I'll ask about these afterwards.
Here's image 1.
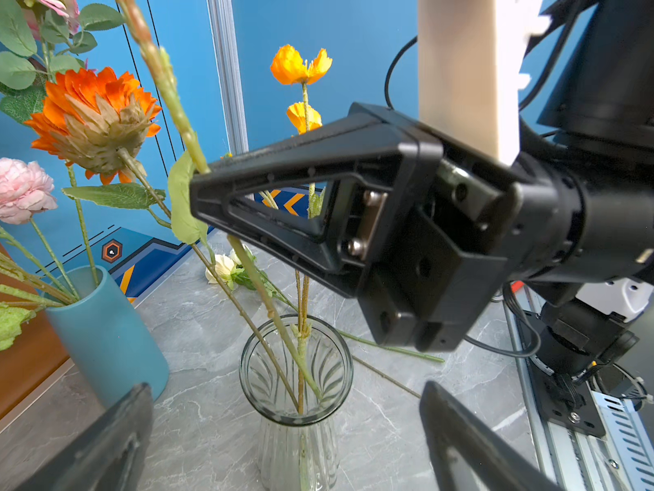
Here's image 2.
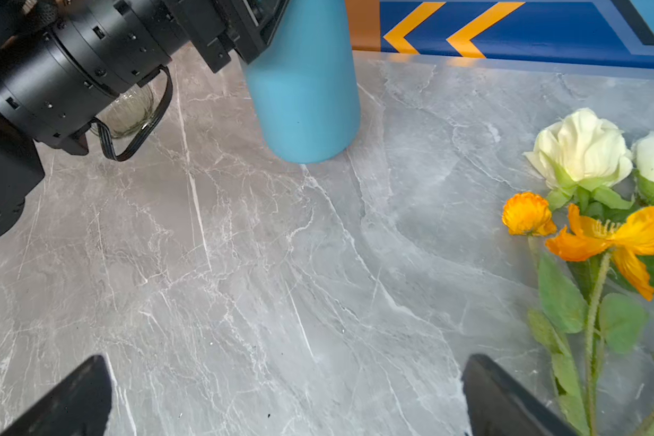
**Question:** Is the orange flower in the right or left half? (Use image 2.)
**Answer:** right

